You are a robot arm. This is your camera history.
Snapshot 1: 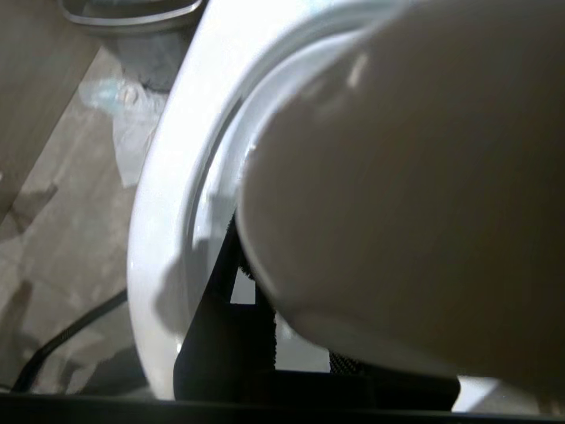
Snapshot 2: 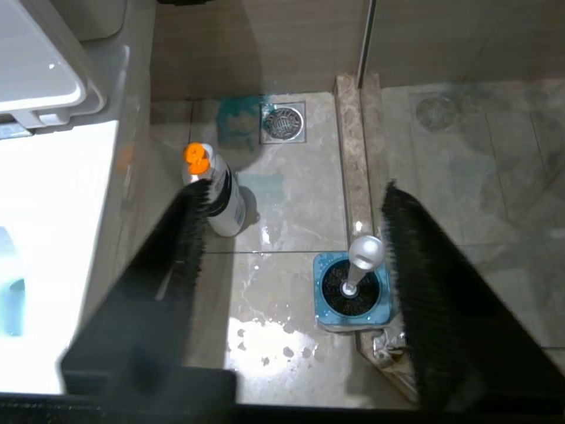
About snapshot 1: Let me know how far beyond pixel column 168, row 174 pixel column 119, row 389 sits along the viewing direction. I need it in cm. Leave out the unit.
40.0
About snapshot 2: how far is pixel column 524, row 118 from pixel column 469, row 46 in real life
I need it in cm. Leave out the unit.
20.2
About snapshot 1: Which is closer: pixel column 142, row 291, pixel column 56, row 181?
pixel column 142, row 291
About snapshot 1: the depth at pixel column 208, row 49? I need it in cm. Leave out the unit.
30.1
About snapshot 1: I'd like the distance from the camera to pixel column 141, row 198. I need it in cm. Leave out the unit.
30.3
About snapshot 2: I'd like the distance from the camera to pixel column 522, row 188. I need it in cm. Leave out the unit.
73.2
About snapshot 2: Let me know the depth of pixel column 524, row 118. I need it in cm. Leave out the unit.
78.1
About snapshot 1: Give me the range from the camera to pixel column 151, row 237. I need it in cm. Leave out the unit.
30.4
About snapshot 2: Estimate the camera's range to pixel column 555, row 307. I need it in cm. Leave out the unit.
66.1
